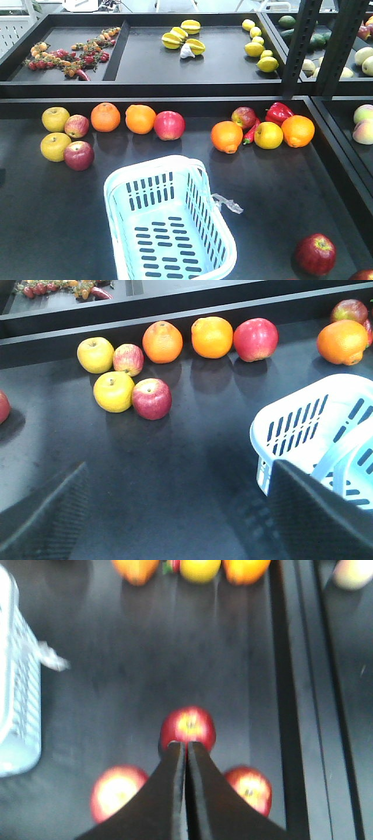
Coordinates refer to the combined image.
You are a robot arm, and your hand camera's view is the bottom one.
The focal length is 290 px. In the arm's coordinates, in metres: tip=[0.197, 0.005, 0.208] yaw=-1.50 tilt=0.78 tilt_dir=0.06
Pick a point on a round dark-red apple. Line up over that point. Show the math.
Round dark-red apple: pixel (188, 723)
Going straight down, the gripper lands at: (180, 800)
Error right in the image ≈ 0.007 m
Error up in the image ≈ 0.086 m
Image right, in the arm's axes = (cos(yaw), sin(yaw)) = (cos(-1.50), sin(-1.50)) = (0.071, -0.997)
Image up, in the arm's axes = (-sin(yaw), cos(yaw)) = (0.997, 0.071)
Move = error right × image right + error up × image up = 0.007 × (0.071, -0.997) + 0.086 × (0.997, 0.071) = (0.086, -0.001) m
Goal = tip + move = (0.197, 0.005) + (0.086, -0.001) = (0.283, 0.004) m
Distance to move = √(0.086² + (-0.001)²) = 0.086 m
Lined up already (within 0.02 m)? 0.086 ≥ 0.02, so no
